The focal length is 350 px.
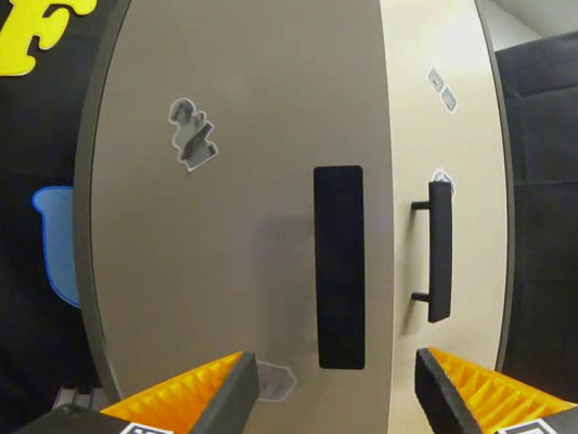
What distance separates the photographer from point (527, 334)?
36.01 inches

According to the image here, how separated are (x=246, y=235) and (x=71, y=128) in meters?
0.65

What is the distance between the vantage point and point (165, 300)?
0.26 metres

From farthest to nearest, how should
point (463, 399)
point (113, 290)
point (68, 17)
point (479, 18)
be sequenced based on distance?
1. point (68, 17)
2. point (479, 18)
3. point (113, 290)
4. point (463, 399)

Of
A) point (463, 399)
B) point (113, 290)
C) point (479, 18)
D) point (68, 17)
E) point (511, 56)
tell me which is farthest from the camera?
point (511, 56)

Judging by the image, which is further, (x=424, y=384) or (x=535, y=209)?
(x=535, y=209)

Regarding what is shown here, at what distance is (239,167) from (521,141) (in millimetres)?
1162

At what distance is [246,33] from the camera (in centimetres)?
23.0

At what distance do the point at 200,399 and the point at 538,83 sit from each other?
137.5cm

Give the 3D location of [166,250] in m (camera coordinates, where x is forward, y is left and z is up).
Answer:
(0.254, 0.094, -0.030)

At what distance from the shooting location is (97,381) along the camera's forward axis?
2.128 feet

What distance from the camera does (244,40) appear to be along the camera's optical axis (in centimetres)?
23.1

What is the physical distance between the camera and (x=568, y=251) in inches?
33.02

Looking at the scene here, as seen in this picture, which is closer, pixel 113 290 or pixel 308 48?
pixel 308 48

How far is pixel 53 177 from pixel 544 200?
138.4 centimetres

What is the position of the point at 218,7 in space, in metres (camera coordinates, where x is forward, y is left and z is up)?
(0.237, 0.066, 0.196)

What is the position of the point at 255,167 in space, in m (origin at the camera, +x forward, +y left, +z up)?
(0.230, 0.023, 0.037)

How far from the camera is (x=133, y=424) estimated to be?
0.267ft

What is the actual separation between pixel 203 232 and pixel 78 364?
27.51 inches

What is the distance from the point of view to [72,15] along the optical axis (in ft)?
1.98

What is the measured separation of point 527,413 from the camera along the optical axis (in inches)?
2.88

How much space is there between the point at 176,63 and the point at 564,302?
1.22 m
